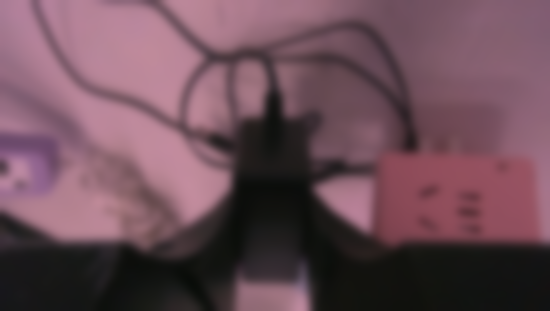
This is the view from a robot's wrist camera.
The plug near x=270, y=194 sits 0.04 m from the gripper's fingertips.
